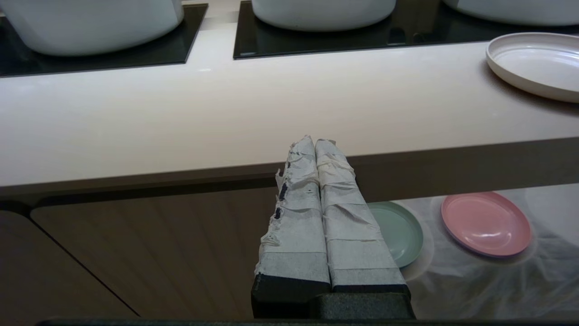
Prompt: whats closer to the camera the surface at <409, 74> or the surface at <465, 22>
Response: The surface at <409, 74>.

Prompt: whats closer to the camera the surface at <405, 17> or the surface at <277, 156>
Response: The surface at <277, 156>.

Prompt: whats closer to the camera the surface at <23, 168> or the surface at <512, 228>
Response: The surface at <23, 168>.

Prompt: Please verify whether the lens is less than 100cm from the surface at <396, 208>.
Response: Yes.

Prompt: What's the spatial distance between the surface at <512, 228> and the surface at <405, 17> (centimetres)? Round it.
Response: 56cm.

